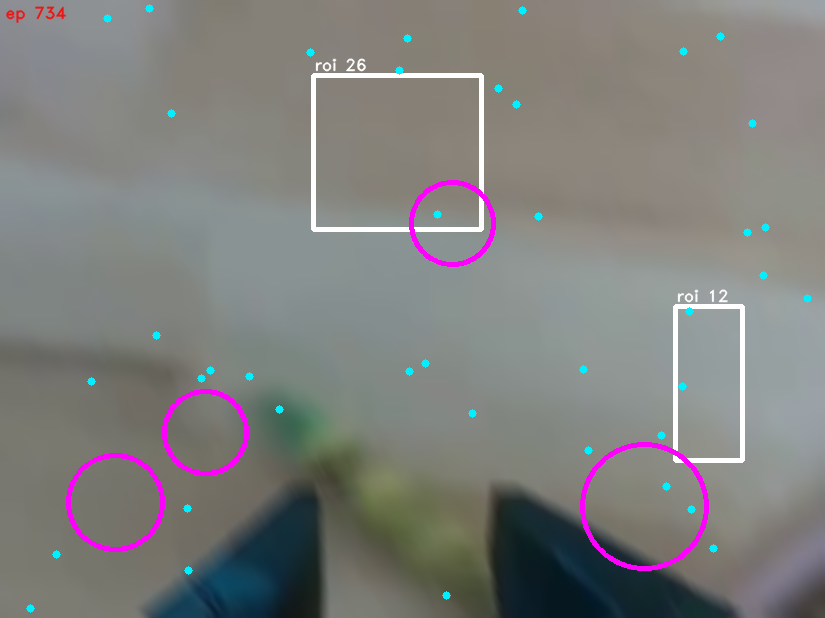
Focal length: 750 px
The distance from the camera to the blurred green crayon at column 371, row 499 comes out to 13.5 centimeters.
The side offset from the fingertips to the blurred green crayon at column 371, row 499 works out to 0.7 centimeters to the left.
